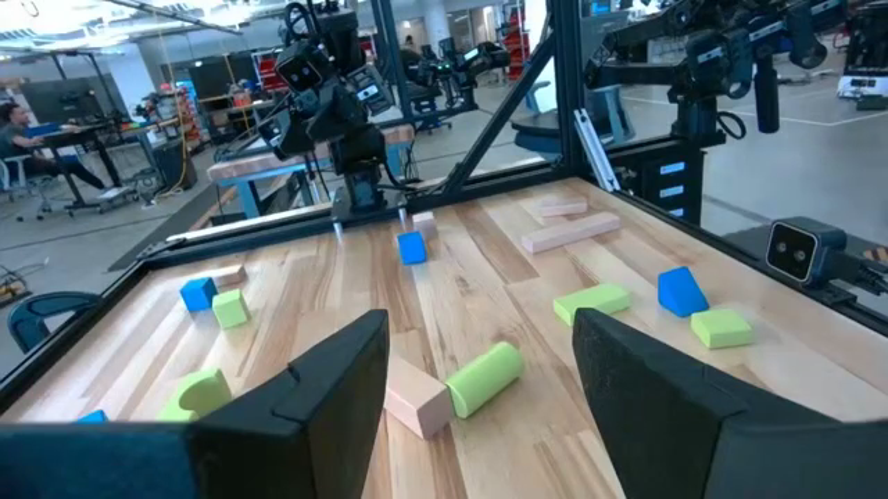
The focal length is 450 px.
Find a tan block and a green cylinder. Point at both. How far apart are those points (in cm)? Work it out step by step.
Tan block: at (415, 397), depth: about 30.6 cm
Green cylinder: at (483, 380), depth: about 31.9 cm
Gap across the image: about 4.8 cm
Depth gap = 31.9 - 30.6 = 1.3 cm
Total distance = sqrt(gap across the image^2 + depth gap^2) = sqrt(4.8^2 + 1.3^2) = 5.0 cm
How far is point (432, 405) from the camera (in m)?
0.30
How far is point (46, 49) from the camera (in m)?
4.15
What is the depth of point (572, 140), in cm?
75.0
